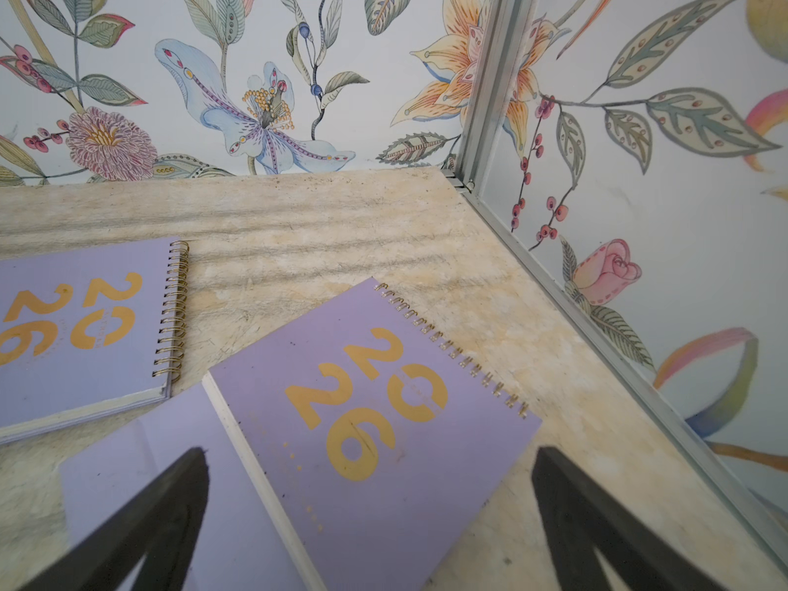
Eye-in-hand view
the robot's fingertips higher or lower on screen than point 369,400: Lower.
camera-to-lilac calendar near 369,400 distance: 20 cm.
